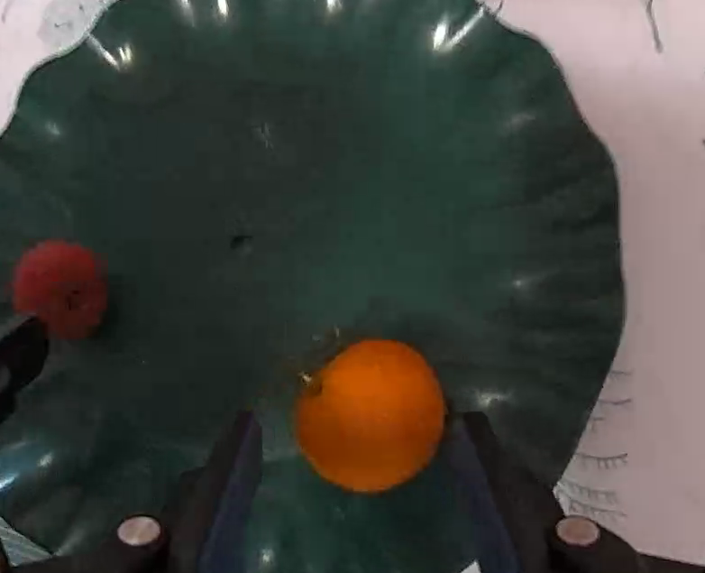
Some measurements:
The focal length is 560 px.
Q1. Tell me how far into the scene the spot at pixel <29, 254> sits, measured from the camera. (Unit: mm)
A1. 160

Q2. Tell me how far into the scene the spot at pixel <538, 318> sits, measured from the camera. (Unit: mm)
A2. 150

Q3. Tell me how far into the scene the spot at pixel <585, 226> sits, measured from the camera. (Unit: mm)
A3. 151

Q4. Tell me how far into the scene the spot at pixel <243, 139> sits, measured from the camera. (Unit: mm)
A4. 190

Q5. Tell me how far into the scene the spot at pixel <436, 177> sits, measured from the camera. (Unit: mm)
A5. 176

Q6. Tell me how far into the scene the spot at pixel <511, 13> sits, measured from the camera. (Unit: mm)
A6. 201

